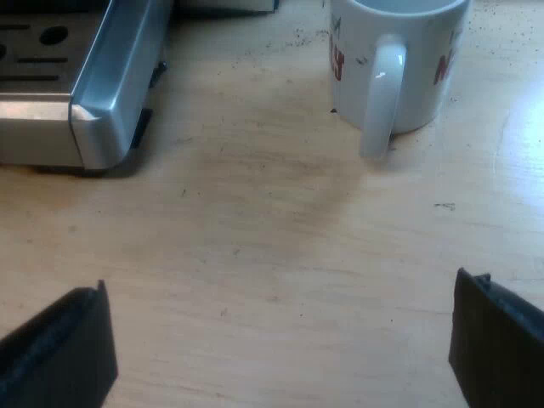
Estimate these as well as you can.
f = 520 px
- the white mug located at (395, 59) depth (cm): 27.2
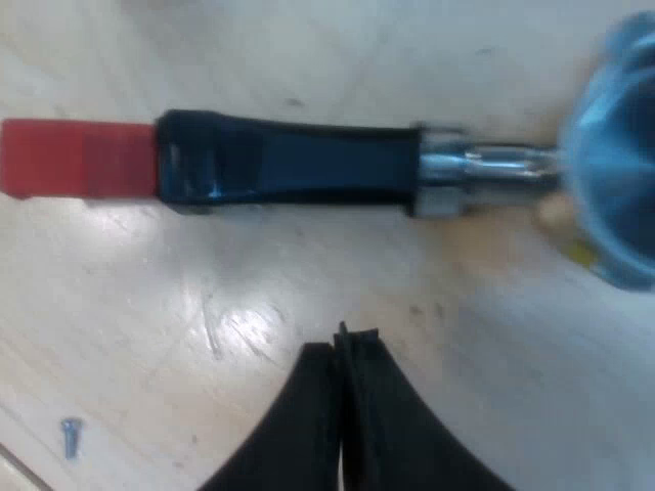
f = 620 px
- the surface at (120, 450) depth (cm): 20.0
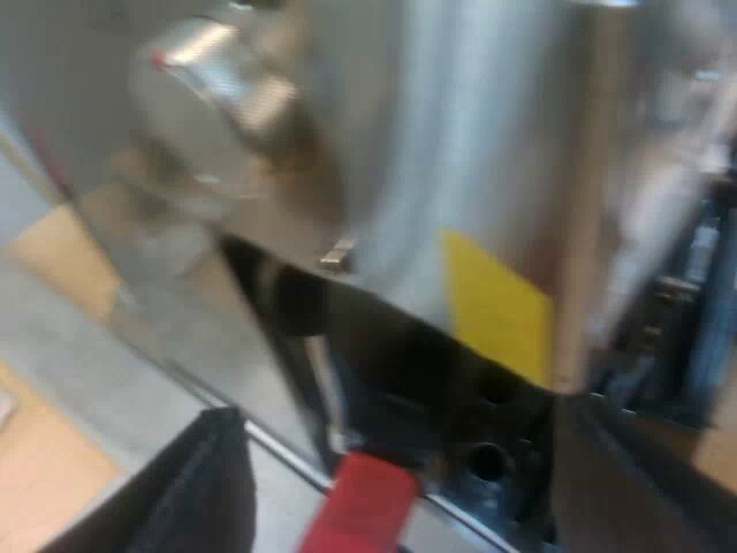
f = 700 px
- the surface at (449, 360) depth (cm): 36.4
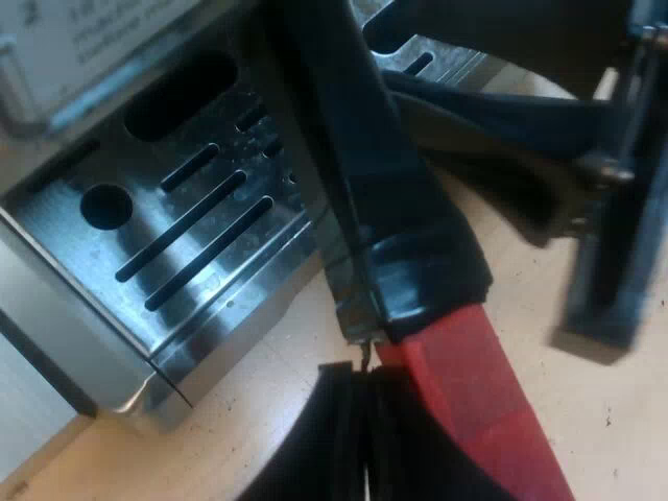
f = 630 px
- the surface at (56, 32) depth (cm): 6.2
